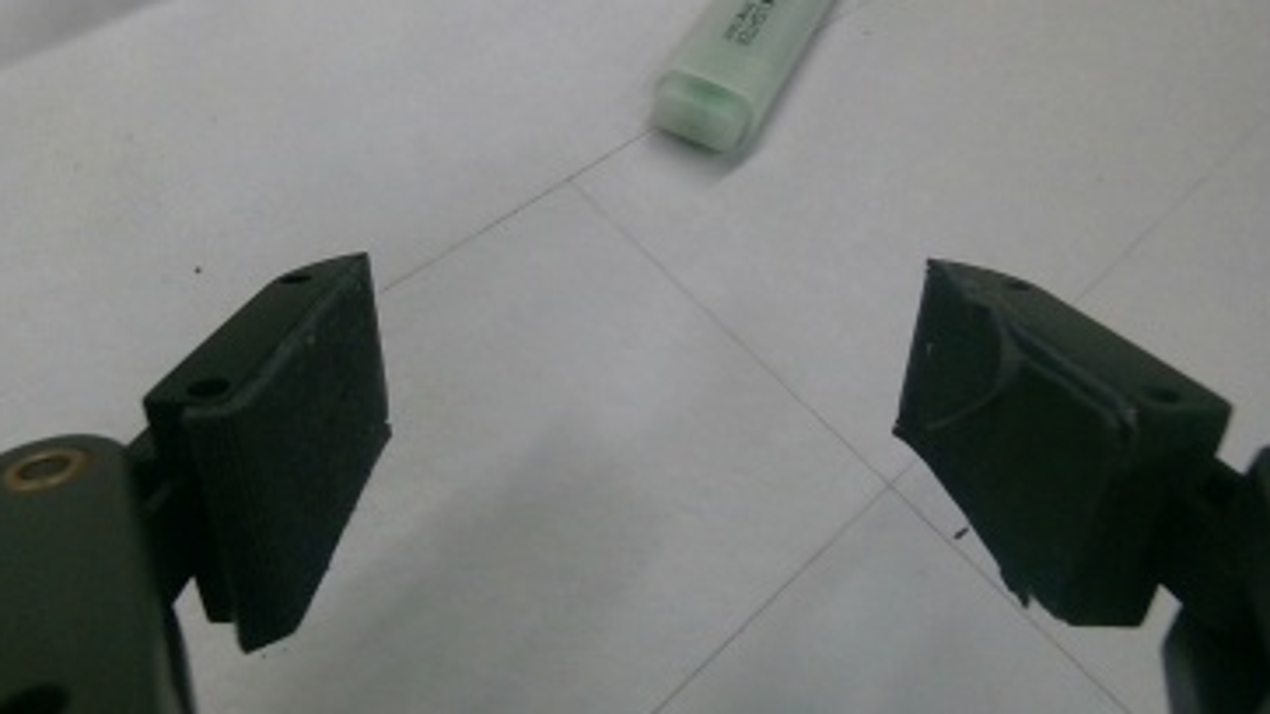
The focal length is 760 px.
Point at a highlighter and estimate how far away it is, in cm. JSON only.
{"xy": [753, 47], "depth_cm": 17.5}
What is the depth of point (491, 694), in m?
0.119
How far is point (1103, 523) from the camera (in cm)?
7.4
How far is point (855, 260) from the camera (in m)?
0.162
